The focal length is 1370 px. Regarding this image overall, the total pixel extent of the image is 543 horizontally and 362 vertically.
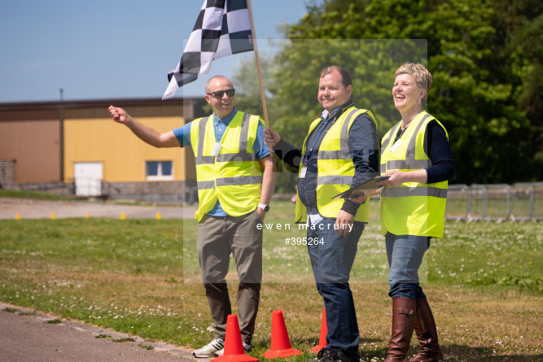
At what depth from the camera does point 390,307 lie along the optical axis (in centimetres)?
1885

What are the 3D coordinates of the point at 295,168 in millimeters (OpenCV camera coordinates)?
(249, -125, 13974)

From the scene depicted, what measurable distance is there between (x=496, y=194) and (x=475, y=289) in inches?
1435

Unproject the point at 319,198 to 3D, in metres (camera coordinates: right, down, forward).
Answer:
(0.43, 0.16, 12.17)

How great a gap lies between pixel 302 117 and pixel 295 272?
1651 centimetres

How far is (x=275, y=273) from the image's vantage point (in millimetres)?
26817

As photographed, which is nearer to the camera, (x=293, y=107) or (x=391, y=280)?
(x=391, y=280)

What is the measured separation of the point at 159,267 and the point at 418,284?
715 inches

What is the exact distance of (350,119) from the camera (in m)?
12.0

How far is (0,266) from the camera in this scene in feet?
91.3

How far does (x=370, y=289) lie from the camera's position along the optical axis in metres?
23.0

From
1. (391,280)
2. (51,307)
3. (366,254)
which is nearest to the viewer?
(391,280)

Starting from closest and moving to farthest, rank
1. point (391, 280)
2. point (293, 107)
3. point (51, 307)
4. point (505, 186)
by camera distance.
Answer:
point (391, 280) → point (51, 307) → point (293, 107) → point (505, 186)

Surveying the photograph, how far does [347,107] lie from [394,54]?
1332 inches

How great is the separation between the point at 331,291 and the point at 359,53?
32817mm

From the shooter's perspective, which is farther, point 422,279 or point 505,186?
point 505,186

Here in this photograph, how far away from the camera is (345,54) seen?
45.2 m

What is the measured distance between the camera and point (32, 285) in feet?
73.2

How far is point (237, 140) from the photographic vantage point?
13.5 meters

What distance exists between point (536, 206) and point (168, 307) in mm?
39752

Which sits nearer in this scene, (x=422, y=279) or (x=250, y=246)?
(x=250, y=246)

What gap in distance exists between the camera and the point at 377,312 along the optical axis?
18.0 meters

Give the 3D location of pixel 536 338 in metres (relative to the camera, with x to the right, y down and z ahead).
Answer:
(2.77, 1.65, 14.27)
